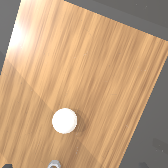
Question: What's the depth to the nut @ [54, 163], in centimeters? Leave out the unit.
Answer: 27.7

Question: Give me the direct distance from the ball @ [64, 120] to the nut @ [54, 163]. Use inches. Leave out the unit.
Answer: 3.9

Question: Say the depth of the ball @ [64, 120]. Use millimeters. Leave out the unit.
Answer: 234

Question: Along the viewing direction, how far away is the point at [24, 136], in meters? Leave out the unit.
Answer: 0.282

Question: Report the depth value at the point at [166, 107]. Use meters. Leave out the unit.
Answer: 0.263

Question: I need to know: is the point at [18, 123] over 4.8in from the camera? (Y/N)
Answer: Y

